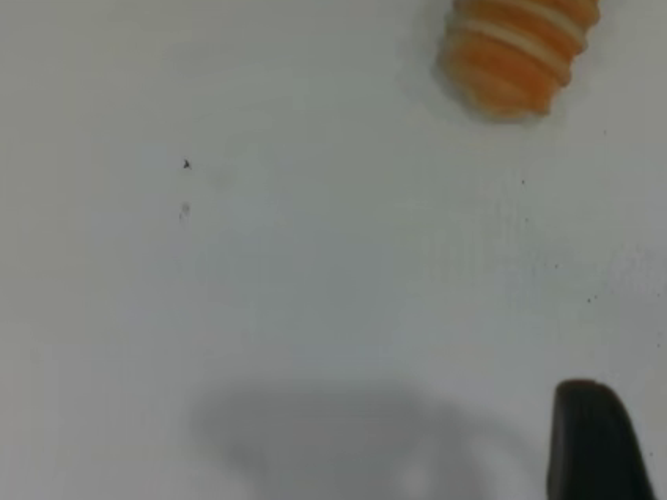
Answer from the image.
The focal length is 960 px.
Q1. the camera and point column 419, row 173 more than 25 centimeters apart? (yes/no)
A1. Yes

Q2. I'd like the distance from the camera to point column 403, row 187.
A2. Maybe 43.5 centimeters.

Q3. What's the as-the-crow-flies distance from point column 261, row 483 to point column 310, row 343?
A3. It comes to 6.2 centimeters.

Q4. Where along the depth axis is point column 442, row 142, counting from the camera?
A4. Approximately 43.8 centimeters.

Q5. How far is point column 419, row 173 away from point column 403, row 187?
A5. 1.0 centimeters

Q6. Report the depth value at point column 261, row 483.
A6. Maybe 41.6 centimeters.

